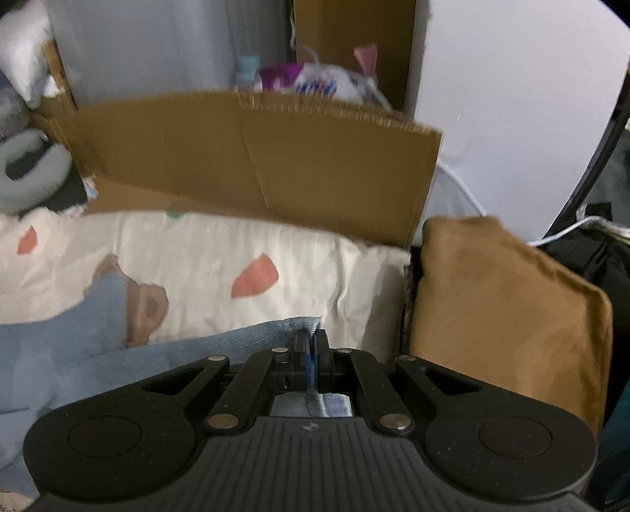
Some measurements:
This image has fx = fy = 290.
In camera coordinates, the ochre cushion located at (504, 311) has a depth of 224 millimeters.
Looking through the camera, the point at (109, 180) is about 599 millimeters away.
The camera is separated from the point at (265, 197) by 446 millimeters.
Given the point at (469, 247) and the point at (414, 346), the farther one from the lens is the point at (469, 247).
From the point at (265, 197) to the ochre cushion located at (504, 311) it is 366 millimeters.
